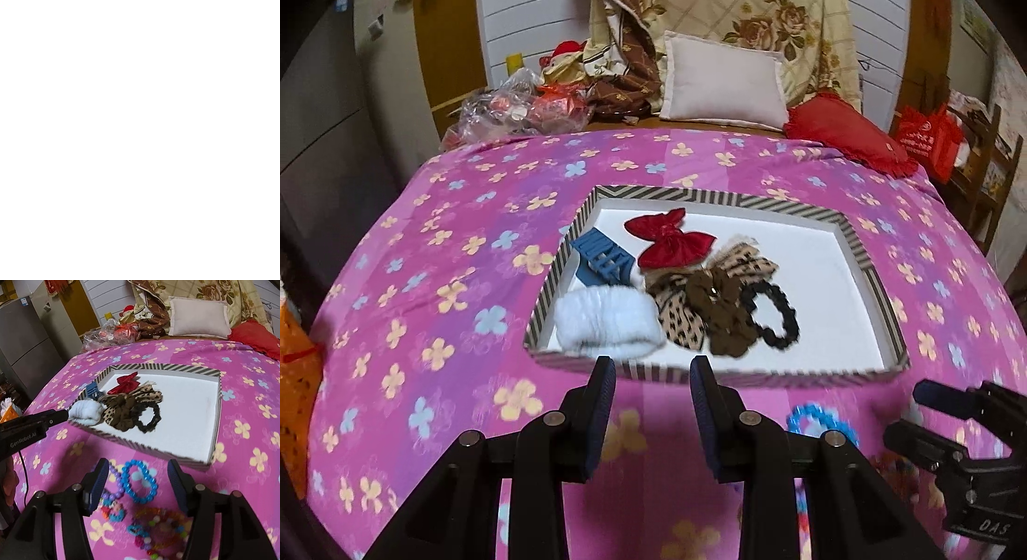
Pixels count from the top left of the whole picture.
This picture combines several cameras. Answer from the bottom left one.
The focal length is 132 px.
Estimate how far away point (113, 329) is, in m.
0.778
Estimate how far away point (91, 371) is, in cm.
52.4
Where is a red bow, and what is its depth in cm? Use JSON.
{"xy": [126, 384], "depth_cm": 31.9}
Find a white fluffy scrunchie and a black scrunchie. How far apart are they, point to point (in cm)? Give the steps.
White fluffy scrunchie: at (86, 411), depth ≈ 27.6 cm
Black scrunchie: at (149, 417), depth ≈ 25.7 cm
Difference across the image ≈ 13.5 cm
Depth difference = 27.6 − 25.7 = 1.9 cm
Distance = √(difference across the image² + depth difference²) = √(13.5² + 1.9²) = 13.6 cm
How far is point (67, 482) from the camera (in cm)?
22.0
